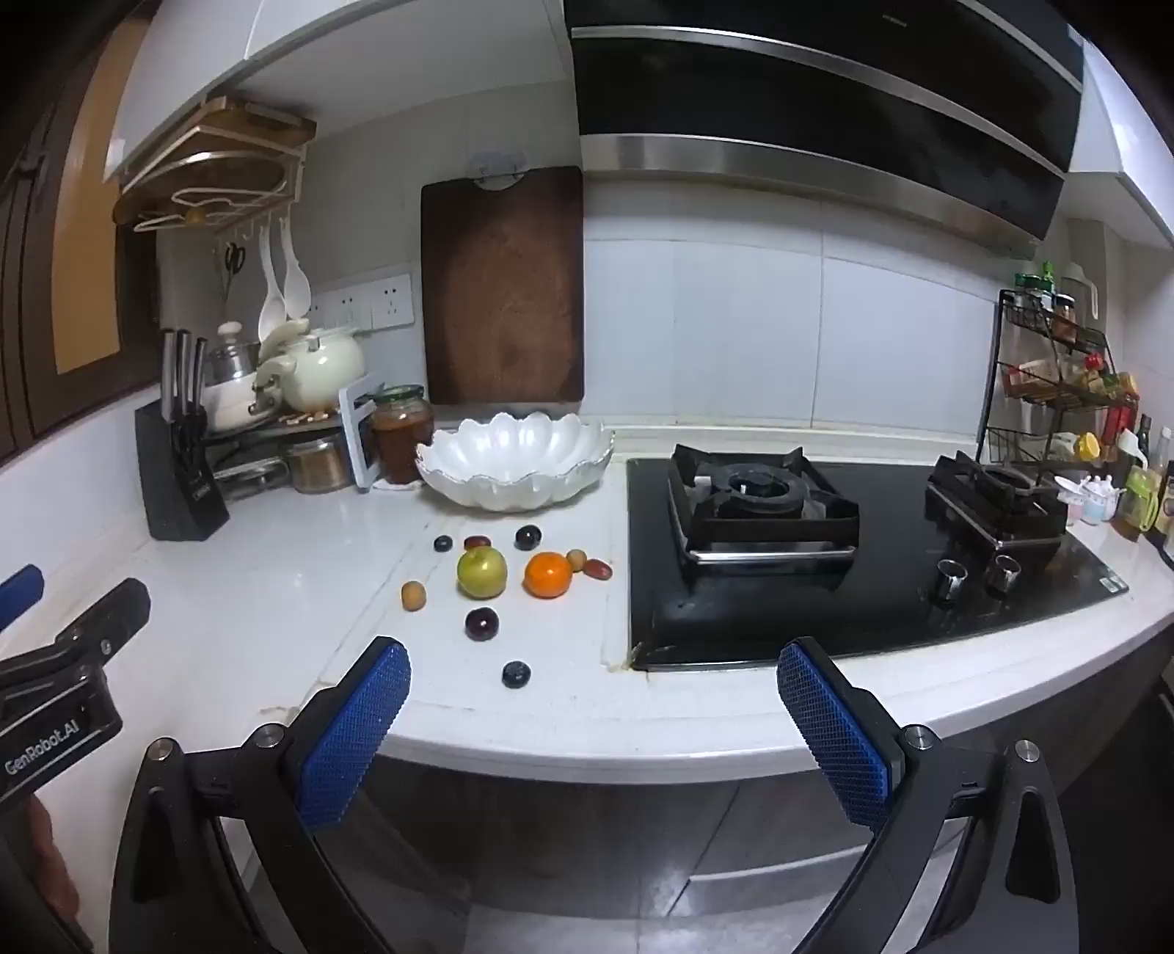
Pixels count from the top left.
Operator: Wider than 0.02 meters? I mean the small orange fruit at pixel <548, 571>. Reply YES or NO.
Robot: YES.
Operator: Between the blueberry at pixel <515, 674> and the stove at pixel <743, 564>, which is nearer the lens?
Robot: The blueberry.
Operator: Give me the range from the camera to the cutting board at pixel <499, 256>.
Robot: 62.6 centimeters.
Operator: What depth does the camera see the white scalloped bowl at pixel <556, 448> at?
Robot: 73.5 centimeters.
